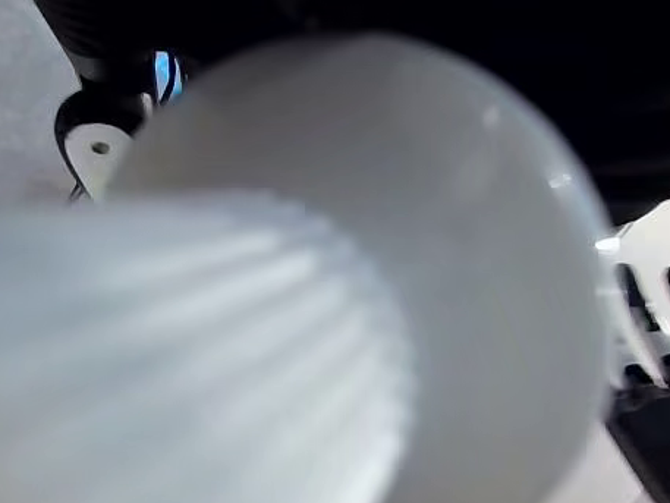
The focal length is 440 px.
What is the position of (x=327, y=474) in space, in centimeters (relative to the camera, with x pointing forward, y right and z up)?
(5.8, -0.1, -3.0)

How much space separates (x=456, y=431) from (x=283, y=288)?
3.7cm

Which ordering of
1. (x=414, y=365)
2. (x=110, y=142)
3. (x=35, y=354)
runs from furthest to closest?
1. (x=110, y=142)
2. (x=414, y=365)
3. (x=35, y=354)

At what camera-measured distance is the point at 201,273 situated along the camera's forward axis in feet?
0.20

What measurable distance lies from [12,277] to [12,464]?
21 millimetres

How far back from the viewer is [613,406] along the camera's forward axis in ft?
0.91

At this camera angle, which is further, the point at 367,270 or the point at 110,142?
the point at 110,142

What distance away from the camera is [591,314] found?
0.235ft

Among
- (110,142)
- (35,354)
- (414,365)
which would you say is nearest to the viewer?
(35,354)

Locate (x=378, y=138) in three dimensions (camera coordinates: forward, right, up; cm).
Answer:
(6.5, 0.6, 1.6)

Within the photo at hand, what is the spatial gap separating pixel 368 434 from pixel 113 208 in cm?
4.8

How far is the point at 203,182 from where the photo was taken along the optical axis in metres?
0.07

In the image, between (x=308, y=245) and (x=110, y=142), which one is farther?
(x=110, y=142)

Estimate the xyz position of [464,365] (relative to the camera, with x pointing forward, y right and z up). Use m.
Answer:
(0.070, 0.020, -0.018)

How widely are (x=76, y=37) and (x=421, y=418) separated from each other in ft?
0.25

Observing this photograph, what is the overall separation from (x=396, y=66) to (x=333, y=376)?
0.04 m

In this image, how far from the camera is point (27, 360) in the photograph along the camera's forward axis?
0.05 metres

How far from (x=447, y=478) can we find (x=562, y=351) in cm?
2.8

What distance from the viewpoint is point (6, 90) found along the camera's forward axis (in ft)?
1.12

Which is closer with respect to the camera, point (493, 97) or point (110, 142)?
point (493, 97)

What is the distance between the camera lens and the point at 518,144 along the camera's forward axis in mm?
64

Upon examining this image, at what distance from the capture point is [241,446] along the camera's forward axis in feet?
0.18

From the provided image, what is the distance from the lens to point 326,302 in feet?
0.21
